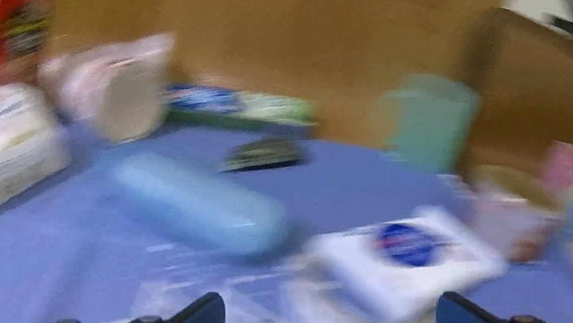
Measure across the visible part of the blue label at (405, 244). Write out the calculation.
Real size ≈ 3.9 cm
Edges: (378, 234), (435, 256)
Size in pixels = √((435 − 378)² + (256 − 234)²) = 61 px
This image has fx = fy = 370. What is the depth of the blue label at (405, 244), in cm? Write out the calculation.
Depth = focal length × real size ÷ size in pixels = 370 × 3.9 ÷ 61 = 23.7 cm
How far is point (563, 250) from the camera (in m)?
0.319
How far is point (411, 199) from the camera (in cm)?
34.2
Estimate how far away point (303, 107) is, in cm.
42.5
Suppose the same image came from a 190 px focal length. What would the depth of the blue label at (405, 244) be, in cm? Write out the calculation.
Depth = focal length × real size ÷ size in pixels = 190 × 3.9 ÷ 61 = 12.1 cm
